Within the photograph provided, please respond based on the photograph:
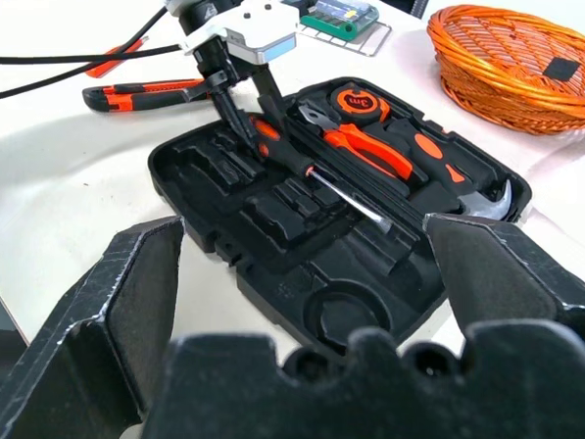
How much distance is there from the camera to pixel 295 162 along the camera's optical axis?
334mm

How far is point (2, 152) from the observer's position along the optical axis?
1.051 ft

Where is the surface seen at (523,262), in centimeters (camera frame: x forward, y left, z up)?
(6.9, -4.1, -0.8)

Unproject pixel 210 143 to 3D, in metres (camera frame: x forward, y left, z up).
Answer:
(0.345, 0.074, 0.068)

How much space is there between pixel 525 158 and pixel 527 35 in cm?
20.9

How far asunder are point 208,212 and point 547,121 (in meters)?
0.389

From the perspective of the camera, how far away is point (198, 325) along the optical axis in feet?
0.806

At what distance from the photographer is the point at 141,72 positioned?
0.442 metres

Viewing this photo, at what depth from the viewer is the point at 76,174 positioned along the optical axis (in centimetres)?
31.8

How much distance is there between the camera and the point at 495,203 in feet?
1.108

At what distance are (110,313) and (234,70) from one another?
279 millimetres

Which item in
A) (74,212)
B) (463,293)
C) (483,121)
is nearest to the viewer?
(463,293)

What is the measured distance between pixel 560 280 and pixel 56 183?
34.3 centimetres

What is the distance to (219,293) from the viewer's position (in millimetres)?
265

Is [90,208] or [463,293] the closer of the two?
[463,293]

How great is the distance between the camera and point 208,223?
283 millimetres

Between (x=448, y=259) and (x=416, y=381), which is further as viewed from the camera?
(x=448, y=259)
